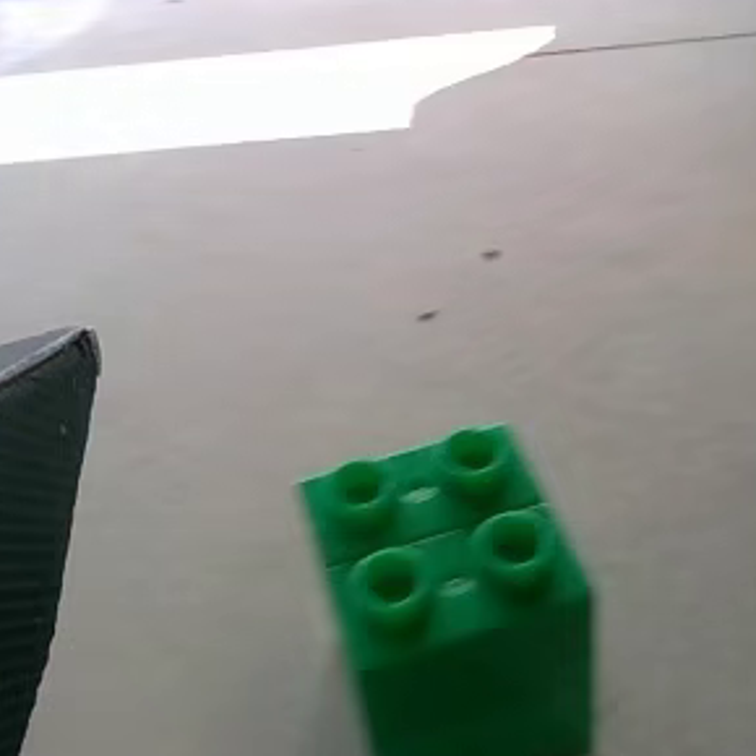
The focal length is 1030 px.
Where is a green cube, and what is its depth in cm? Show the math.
Pixel: (462, 600)
Edges: (345, 645), (584, 580)
Size in pixels = √((584 - 345)² + (645 - 580)²) = 248 px
Actual size ≈ 2.9 cm
Distance from the camera = focal length × actual size / size in pixels = 1030 × 2.9 / 248 = 12.0 cm
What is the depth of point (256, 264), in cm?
23.9
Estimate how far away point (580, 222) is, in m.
0.238
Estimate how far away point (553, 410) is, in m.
0.191
